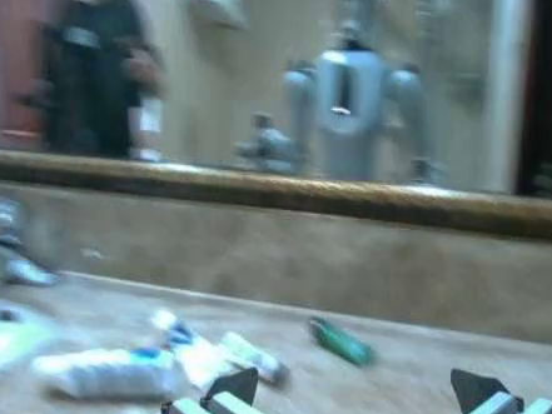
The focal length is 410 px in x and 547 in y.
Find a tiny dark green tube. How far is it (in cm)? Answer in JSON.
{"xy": [328, 334], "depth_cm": 59.3}
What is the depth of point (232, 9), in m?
2.831
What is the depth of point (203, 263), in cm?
75.4
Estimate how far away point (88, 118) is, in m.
1.648
